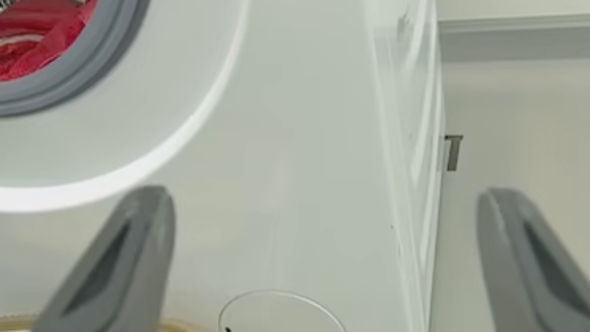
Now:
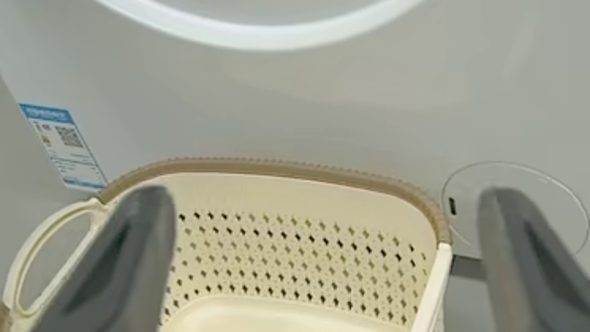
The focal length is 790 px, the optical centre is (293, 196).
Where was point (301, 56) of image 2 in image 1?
[72, 211]
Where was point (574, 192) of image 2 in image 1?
[331, 309]
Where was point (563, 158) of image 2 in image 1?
[315, 282]
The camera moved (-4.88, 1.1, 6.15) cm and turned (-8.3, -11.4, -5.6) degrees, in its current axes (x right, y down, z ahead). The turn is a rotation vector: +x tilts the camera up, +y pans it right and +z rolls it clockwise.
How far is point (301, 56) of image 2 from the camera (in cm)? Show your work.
Match in image 1: (72, 211)
Lens distortion: small
With the camera's turn undone = (72, 211) rotated by (8.3, 11.4, 5.6) degrees = (238, 84)
Disparity in x = 238 - 301 = -63 px
Pixels from centre = 238 - 293 = -55 px
Depth = (focal length * move right - pixels from centre * move ahead) / disparity = (790 * (-4.88) - (-55) * 6.15) / (-63) = (-3855.2 - (-338.25)) / (-63) = -3516.95 / (-63) = 55.8 cm
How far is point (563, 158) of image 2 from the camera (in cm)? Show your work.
Match in image 1: (315, 282)
Lens distortion: small
With the camera's turn undone = (315, 282) rotated by (8.3, 11.4, 5.6) degrees = (472, 177)
Disparity in x = 472 - 563 = -91 px
Pixels from centre = 472 - 293 = 179 px
Depth = (focal length * move right - pixels from centre * move ahead) / disparity = (790 * (-4.88) - 179 * 6.15) / (-91) = (-3855.2 - 1100.85) / (-91) = -4956.05 / (-91) = 54.5 cm
